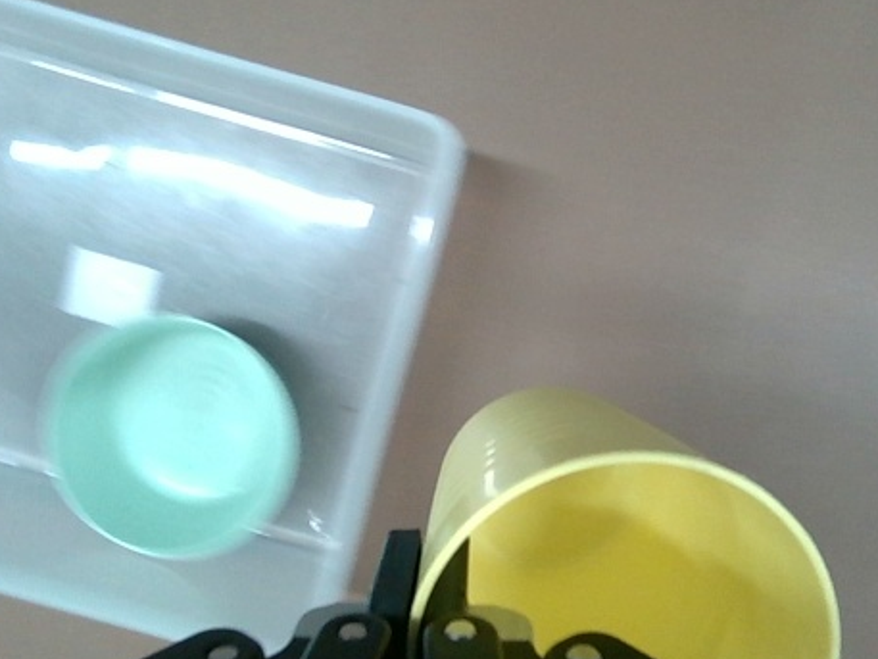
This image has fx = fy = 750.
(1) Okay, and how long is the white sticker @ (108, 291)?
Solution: That's around 5.0 centimeters.
